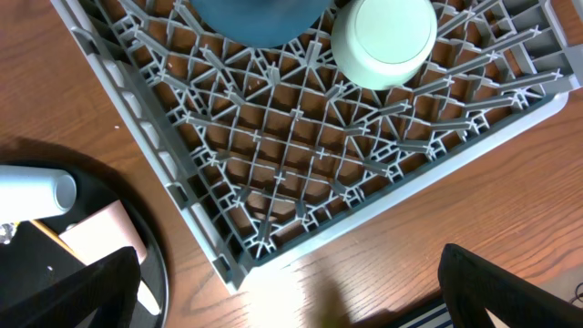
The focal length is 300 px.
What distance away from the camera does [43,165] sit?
399 mm

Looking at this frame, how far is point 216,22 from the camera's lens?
0.319m

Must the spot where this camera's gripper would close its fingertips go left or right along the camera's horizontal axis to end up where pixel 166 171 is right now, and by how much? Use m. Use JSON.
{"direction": "left", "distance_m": 0.132}

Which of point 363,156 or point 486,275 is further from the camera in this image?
point 363,156

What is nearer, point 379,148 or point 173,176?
point 173,176

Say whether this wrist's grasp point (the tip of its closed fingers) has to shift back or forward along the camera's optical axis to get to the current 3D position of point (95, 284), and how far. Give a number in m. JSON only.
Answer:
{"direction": "back", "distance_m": 0.022}

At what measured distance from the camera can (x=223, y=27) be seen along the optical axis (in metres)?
0.321

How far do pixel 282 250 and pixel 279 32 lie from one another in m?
0.272

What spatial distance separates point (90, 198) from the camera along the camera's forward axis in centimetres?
41.0

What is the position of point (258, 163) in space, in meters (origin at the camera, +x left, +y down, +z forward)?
(0.041, 0.002, 0.401)

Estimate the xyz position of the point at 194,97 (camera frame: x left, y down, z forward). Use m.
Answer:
(0.125, -0.086, 0.390)

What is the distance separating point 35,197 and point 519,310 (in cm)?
46.2

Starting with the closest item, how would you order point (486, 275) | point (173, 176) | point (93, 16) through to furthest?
point (486, 275) < point (173, 176) < point (93, 16)

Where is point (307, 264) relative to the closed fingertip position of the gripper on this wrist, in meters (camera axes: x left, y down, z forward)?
(-0.027, 0.112, 0.329)

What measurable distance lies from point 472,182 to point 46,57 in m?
0.617

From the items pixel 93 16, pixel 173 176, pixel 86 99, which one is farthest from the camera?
pixel 86 99

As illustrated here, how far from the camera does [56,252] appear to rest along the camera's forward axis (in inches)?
16.37

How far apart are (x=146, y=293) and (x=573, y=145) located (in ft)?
2.108

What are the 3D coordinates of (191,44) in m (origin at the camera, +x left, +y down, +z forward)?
(0.130, -0.159, 0.395)

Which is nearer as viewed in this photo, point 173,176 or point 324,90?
point 173,176

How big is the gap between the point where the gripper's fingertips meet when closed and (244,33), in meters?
0.284

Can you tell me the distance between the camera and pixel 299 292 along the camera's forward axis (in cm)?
42.7

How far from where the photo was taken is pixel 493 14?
1.263 ft

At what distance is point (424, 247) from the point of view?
0.423 meters

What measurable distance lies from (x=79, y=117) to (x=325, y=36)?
35.3 cm

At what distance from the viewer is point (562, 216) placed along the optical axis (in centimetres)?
42.2

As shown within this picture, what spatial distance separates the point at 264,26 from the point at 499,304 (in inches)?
11.88
